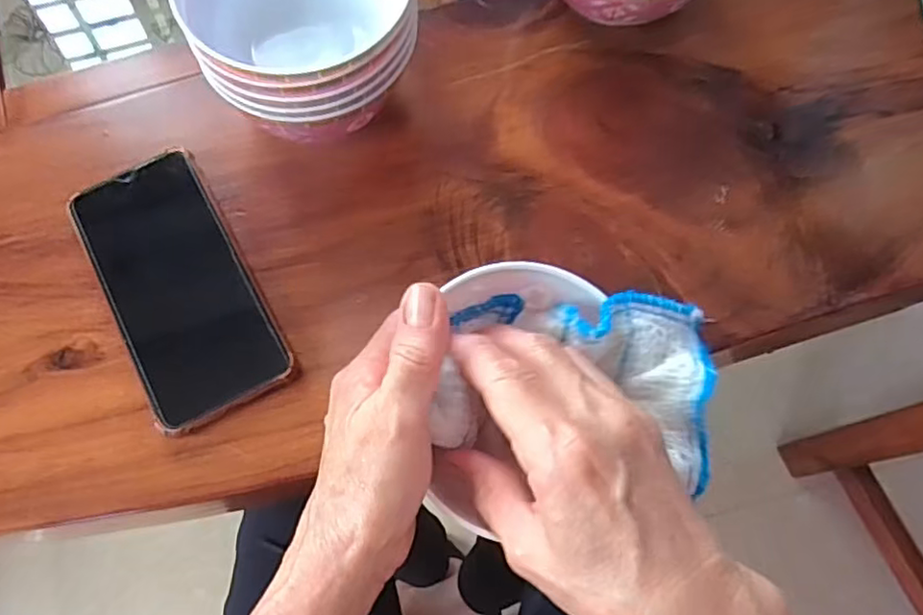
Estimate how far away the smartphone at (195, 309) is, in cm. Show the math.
Edges: (119, 174), (236, 407)
Actual span across the line of sight ≈ 14.0 cm
Span in pixels = √((236 - 119)² + (407 - 174)²) = 261 px
Focal length ≈ 620 px
Depth = focal length · actual span / span in pixels = 620 · 14.0 / 261 = 33.3 cm
